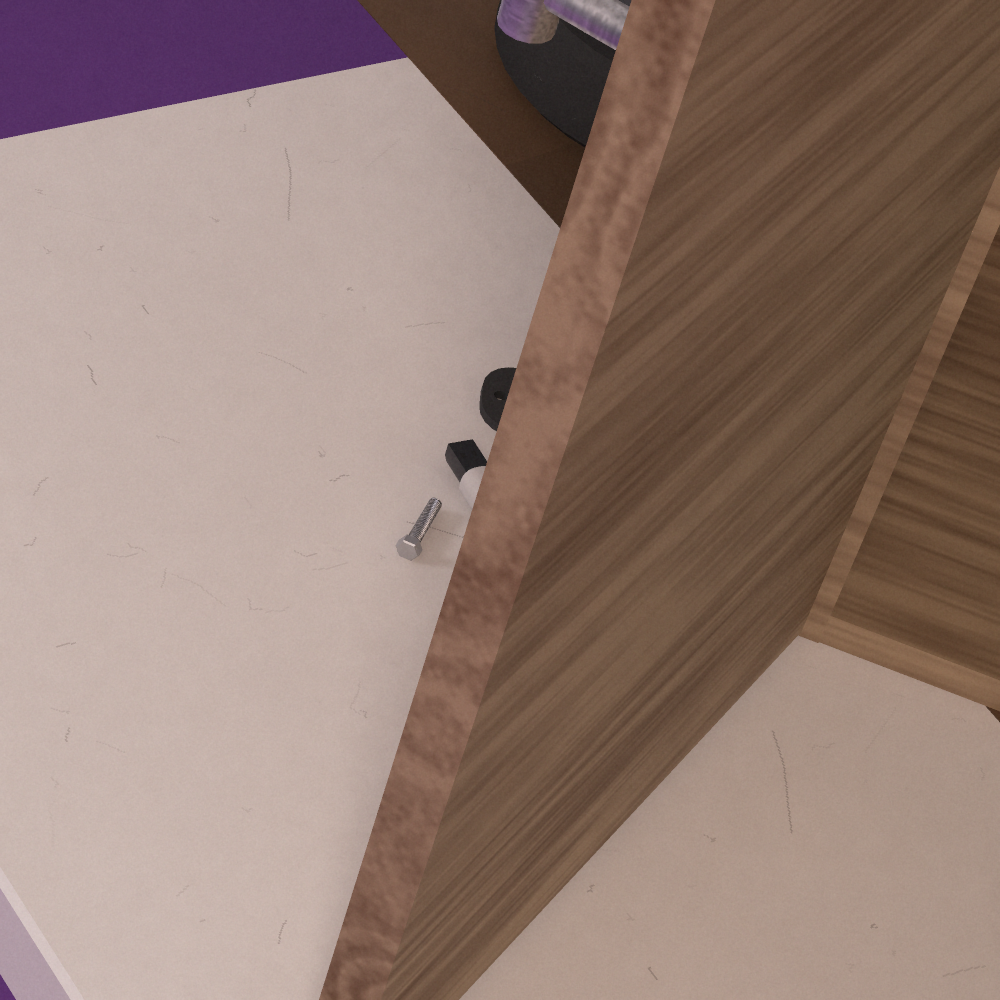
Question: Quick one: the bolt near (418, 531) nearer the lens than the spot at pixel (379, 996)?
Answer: no

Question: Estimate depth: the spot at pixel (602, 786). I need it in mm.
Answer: Looks like 765 mm.

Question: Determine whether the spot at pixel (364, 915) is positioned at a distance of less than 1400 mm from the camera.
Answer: yes

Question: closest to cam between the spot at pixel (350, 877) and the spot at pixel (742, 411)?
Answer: Closer: the spot at pixel (742, 411)

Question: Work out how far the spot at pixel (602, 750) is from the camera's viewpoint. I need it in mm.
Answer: The spot at pixel (602, 750) sits about 743 mm away.

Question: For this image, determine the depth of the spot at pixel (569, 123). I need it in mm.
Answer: About 1018 mm.

